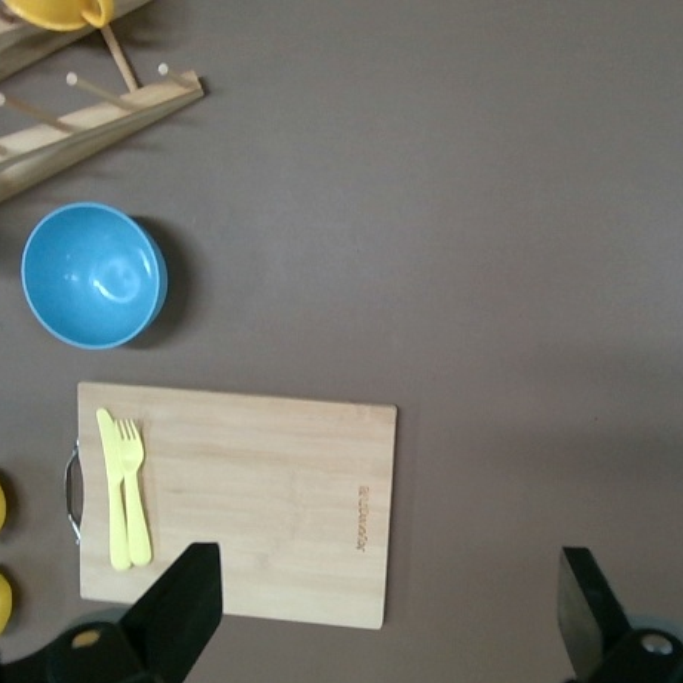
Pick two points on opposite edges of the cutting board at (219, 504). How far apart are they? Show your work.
Real size: about 32.4 cm
Opposite edges: (85, 493), (389, 518)
Size in the image = sqrt((389 - 85)^2 + (518 - 493)^2) = 305 px
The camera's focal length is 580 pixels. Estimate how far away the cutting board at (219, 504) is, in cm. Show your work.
Depth = focal length * real size / size in the image = 580 * 32.4 / 305 = 61.6 cm
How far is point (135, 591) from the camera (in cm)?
61.5
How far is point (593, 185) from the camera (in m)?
0.554
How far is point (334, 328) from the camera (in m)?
0.582
